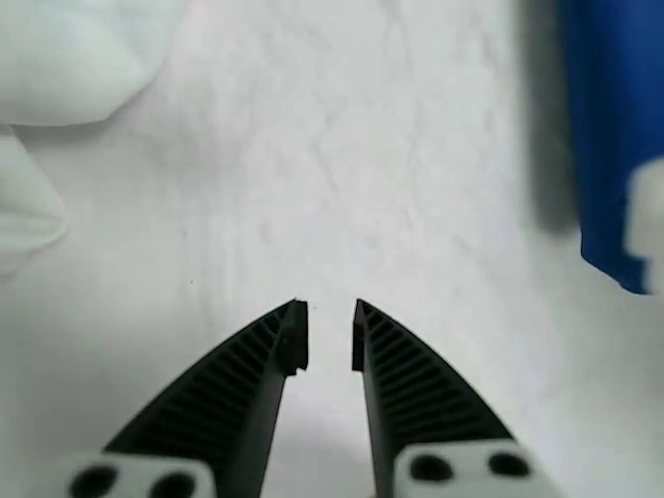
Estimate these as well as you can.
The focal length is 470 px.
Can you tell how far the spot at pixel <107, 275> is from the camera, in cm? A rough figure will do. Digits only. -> 20
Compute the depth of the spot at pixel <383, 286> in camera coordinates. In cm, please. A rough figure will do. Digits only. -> 19
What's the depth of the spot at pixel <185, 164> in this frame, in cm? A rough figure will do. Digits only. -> 18
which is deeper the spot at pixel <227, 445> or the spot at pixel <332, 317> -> spot at pixel <332, 317>
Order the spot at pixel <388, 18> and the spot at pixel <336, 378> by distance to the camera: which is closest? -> spot at pixel <388, 18>
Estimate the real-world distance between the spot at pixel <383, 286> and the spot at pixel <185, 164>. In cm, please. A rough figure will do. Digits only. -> 9
